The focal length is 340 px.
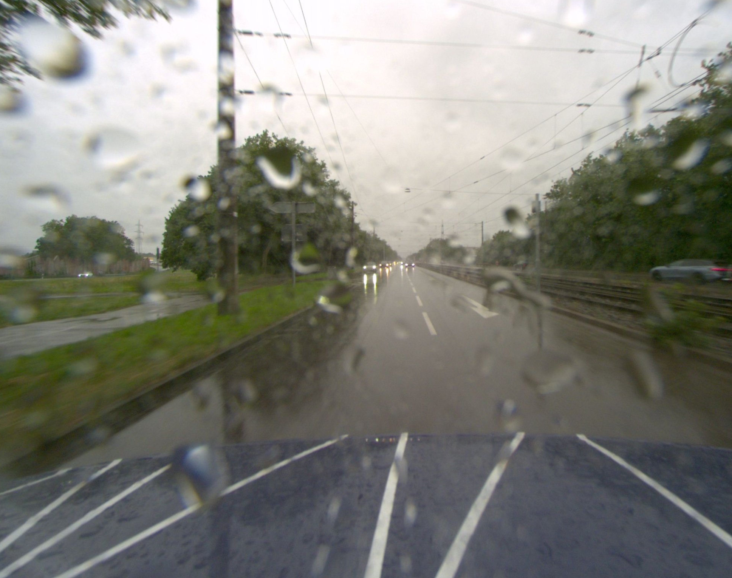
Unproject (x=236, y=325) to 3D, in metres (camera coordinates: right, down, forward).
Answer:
(-2.93, 0.81, 8.49)

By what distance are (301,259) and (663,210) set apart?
4421 cm

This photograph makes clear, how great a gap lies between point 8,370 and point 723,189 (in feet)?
126

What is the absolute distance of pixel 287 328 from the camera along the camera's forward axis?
356 inches

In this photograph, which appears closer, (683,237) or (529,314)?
(529,314)

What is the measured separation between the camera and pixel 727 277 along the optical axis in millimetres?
16174

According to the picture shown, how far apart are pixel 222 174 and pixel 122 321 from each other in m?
5.80

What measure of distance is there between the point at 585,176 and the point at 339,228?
33329 millimetres

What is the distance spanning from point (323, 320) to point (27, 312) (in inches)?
465

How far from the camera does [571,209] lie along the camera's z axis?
42003mm

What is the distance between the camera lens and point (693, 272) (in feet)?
59.2

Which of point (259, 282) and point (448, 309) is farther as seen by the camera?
point (259, 282)

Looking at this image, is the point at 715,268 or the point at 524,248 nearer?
the point at 715,268

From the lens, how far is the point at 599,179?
44458mm

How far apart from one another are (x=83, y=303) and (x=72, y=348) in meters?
9.44

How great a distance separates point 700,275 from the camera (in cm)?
1774

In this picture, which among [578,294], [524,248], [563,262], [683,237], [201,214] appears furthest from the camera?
[524,248]

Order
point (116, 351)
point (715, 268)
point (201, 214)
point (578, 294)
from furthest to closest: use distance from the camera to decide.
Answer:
point (201, 214) > point (715, 268) > point (578, 294) > point (116, 351)

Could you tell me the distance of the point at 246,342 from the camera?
7.17 m

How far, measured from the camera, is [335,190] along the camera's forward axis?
1996 inches

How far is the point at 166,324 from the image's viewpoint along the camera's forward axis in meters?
9.99

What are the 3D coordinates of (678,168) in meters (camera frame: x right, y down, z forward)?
(27.93, -10.67, 26.81)

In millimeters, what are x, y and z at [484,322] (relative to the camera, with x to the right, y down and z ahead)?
(3113, 839, 8681)
